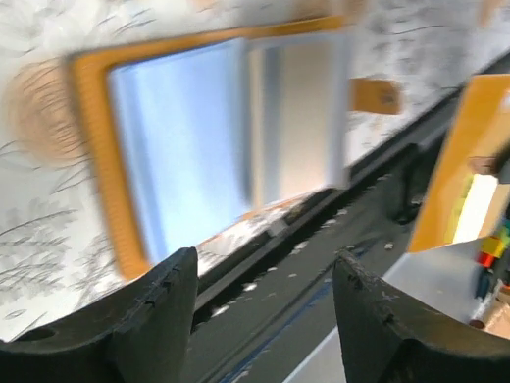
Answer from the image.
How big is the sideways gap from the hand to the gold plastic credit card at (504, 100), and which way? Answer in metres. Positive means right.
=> 0.095
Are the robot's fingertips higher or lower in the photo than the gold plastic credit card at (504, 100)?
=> Lower.
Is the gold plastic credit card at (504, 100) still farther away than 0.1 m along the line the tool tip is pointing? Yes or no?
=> No.
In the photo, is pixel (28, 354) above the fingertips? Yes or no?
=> No.
